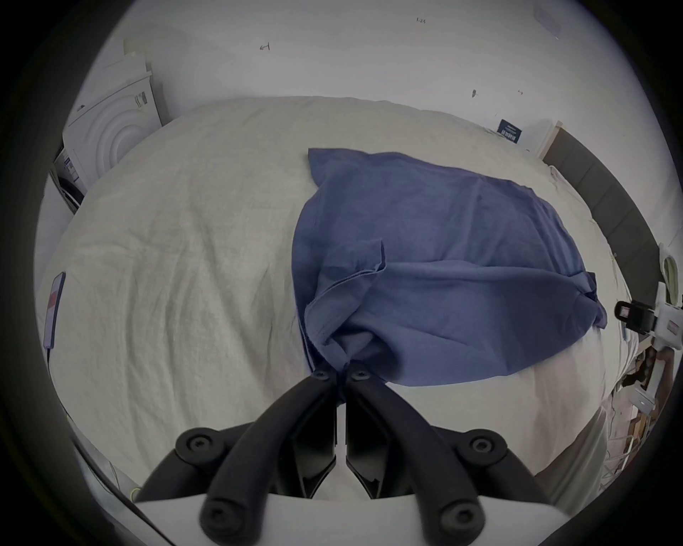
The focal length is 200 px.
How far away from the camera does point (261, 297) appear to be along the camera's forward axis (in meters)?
0.170

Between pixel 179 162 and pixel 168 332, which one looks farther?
pixel 179 162

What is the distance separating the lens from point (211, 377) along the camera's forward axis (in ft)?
0.427

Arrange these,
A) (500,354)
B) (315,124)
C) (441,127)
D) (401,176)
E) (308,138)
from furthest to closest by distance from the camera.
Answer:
(441,127), (315,124), (308,138), (401,176), (500,354)

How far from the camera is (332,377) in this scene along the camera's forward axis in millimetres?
88

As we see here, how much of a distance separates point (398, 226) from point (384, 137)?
281mm

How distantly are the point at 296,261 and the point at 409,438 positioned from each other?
16.7 centimetres

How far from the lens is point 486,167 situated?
37.2 centimetres

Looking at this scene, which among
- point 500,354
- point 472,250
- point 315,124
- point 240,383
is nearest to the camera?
point 240,383

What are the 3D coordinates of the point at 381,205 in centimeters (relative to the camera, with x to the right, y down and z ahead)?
(4.8, -8.3, 23.6)

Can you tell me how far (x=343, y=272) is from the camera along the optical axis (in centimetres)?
17.5

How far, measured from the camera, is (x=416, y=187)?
264 millimetres

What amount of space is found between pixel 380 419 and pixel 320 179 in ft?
0.866

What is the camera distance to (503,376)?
5.92 inches

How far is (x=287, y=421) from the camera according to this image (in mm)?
56

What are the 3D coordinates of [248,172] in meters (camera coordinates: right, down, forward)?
(-0.140, -0.152, 0.258)

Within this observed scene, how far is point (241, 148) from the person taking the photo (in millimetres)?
301

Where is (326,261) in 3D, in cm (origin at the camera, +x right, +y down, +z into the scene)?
(-1.5, -1.2, 18.8)

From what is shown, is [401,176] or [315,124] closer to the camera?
[401,176]

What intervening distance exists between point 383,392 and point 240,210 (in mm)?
239

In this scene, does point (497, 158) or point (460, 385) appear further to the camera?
point (497, 158)

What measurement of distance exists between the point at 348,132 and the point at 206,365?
0.457m

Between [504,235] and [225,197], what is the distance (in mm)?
405
